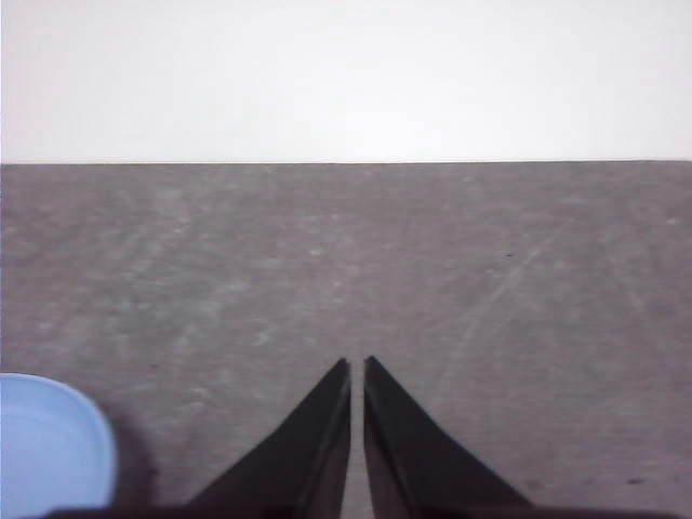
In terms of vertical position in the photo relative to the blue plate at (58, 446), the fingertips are further up.
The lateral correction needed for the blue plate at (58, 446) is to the left.
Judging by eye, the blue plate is 26 centimetres from the camera.
